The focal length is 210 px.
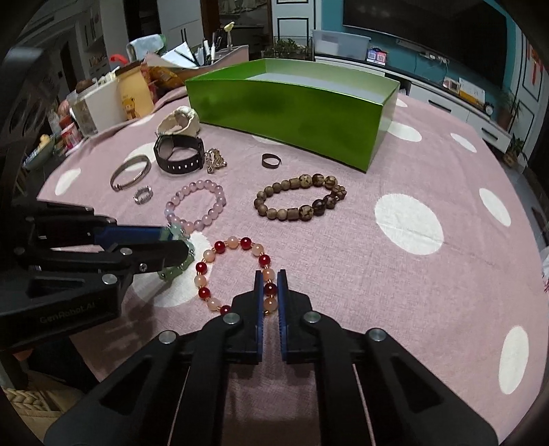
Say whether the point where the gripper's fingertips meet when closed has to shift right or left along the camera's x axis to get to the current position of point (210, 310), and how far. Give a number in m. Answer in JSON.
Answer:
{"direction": "left", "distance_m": 0.039}

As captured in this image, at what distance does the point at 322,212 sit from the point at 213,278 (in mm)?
95

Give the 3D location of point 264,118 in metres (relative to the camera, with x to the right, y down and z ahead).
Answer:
(-0.008, -0.122, 0.225)

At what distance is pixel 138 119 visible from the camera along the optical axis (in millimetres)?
356

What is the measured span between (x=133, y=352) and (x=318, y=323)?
122mm

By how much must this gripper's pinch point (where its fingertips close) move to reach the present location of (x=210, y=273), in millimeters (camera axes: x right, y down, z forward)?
(-43, -2, 8)

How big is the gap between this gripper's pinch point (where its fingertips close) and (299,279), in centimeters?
1.7

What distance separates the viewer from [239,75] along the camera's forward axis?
325 millimetres

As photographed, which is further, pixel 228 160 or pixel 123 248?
pixel 228 160

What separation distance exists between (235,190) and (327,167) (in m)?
0.094

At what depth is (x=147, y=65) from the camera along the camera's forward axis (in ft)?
1.159

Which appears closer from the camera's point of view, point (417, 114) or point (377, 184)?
point (377, 184)

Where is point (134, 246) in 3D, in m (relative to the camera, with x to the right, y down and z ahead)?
(-0.077, 0.013, 0.100)

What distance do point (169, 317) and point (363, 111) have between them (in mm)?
220

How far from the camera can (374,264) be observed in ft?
0.442

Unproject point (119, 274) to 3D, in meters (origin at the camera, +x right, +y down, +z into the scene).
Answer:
(-0.067, 0.023, 0.073)

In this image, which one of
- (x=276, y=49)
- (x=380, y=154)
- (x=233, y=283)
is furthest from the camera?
(x=276, y=49)

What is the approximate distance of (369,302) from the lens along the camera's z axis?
0.118 metres

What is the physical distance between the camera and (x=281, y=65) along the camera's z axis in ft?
1.119

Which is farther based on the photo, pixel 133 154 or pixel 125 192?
pixel 133 154

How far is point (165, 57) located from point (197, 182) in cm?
42.7

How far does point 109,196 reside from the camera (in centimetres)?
19.9

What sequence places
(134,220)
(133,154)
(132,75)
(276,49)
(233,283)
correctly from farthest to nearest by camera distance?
(276,49) → (132,75) → (133,154) → (134,220) → (233,283)

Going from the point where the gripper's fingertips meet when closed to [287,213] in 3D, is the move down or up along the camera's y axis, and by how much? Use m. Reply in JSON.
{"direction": "up", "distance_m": 0.044}

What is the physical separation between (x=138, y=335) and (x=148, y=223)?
3.95 inches

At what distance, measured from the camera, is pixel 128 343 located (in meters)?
0.101

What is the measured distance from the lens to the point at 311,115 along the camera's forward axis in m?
0.189
